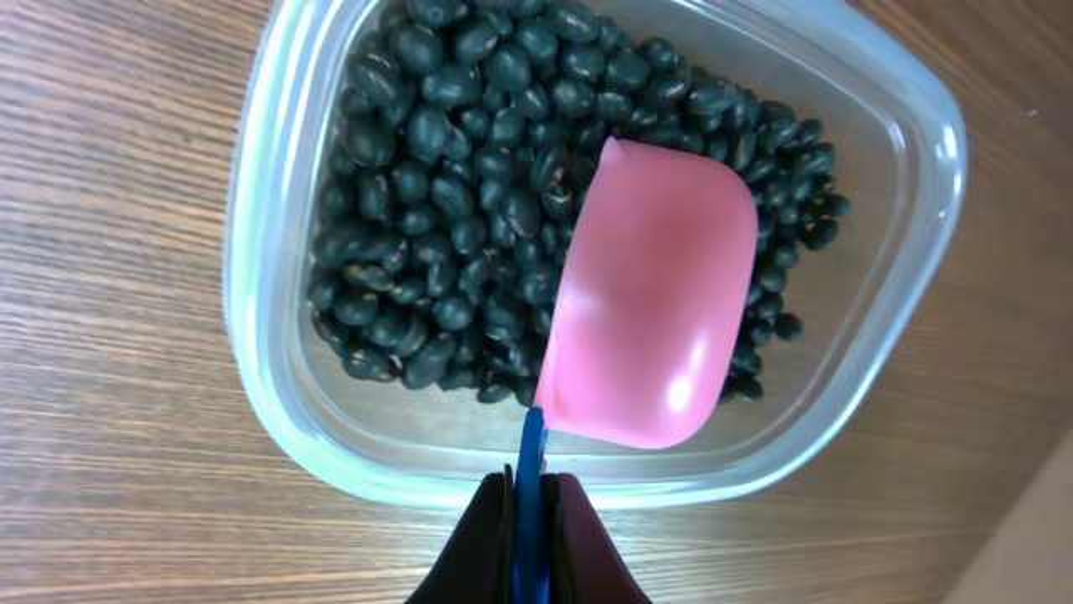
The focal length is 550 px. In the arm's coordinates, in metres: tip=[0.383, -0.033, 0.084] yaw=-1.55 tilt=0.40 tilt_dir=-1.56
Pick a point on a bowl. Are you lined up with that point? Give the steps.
Bowl: pixel (399, 445)
Spot straight below the gripper: (457, 370)
Error right in the picture ~ -0.010 m
Error up in the picture ~ -0.057 m
Picture right, in the arm's axes = (cos(yaw), sin(yaw)) = (cos(-1.55), sin(-1.55)) = (0.021, -1.000)
Picture up, in the arm's axes = (-sin(yaw), cos(yaw)) = (1.000, 0.021)
Move = error right * picture right + error up * picture up = -0.010 * (0.021, -1.000) + (-0.057) * (1.000, 0.021) = (-0.057, 0.009) m
New position = tip + move = (0.383, -0.033) + (-0.057, 0.009) = (0.326, -0.024) m
Distance to move = sqrt((-0.057)**2 + 0.009**2) = 0.058 m
Lined up (within 0.02 m)? 0.058 >= 0.02, so no
